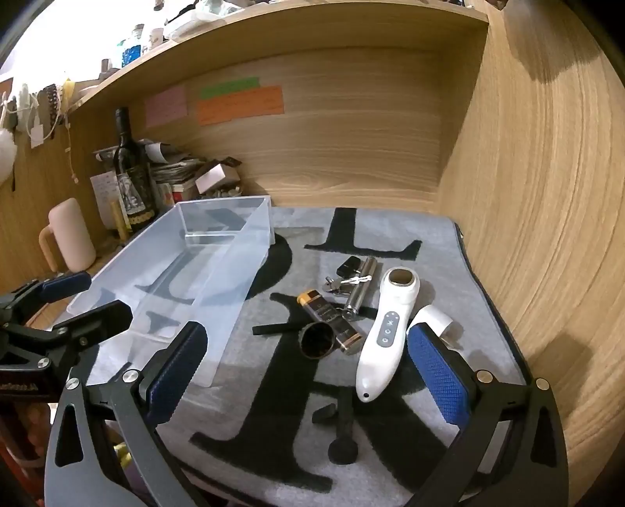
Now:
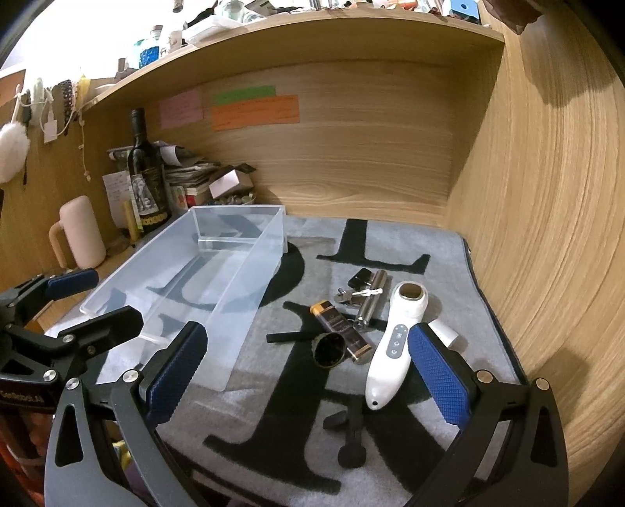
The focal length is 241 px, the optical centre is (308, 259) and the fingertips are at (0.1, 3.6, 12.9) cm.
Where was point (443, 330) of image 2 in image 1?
[436, 315]
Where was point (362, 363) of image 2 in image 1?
[352, 353]
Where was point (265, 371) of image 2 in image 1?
[252, 364]
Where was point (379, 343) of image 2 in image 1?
[369, 331]
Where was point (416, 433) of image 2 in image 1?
[410, 425]
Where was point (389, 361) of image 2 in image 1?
[380, 350]
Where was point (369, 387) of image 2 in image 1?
[359, 378]
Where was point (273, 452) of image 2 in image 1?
[260, 448]
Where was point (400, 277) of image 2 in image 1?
[390, 264]
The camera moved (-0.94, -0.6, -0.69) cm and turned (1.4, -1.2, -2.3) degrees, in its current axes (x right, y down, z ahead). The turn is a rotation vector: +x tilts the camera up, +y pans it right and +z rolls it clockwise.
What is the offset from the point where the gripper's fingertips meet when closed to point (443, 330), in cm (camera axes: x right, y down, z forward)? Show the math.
Match in image 1: (436, 315)
Lens distortion: too large to triangulate
Estimated depth ~ 17.5 cm
Right of the camera ~ 11.4 cm
Down from the camera ~ 6.1 cm
Offset = (right, down, depth) - fingertips = (11.4, 6.1, 17.5) - (0.1, 3.6, 12.9) = (11.3, 2.5, 4.6) cm
Between the fingers? no
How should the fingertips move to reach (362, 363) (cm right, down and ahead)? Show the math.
Match in image 1: (352, 353)
Lens distortion: small
With the camera's turn undone = (352, 353) rotated by (-1.4, 1.2, 2.3) degrees = (354, 362)
Shift in x = 354 - 362 = -8 px, too small to triangulate
Estimated depth ~ 18.6 cm
Right of the camera ~ 4.5 cm
Down from the camera ~ 8.8 cm
Offset = (right, down, depth) - fingertips = (4.5, 8.8, 18.6) - (0.1, 3.6, 12.9) = (4.4, 5.2, 5.7) cm
Between the fingers? no
